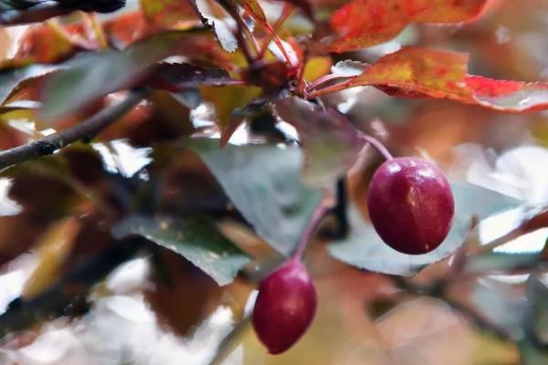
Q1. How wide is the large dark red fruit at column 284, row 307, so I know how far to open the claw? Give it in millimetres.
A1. 12

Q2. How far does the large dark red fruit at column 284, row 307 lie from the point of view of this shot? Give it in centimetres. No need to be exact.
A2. 22

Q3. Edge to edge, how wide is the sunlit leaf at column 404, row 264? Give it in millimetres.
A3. 21

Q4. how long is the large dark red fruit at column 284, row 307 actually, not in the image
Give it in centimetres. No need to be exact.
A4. 2

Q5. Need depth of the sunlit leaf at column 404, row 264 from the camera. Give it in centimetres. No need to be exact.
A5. 23

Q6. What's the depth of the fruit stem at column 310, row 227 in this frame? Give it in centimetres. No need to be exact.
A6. 26

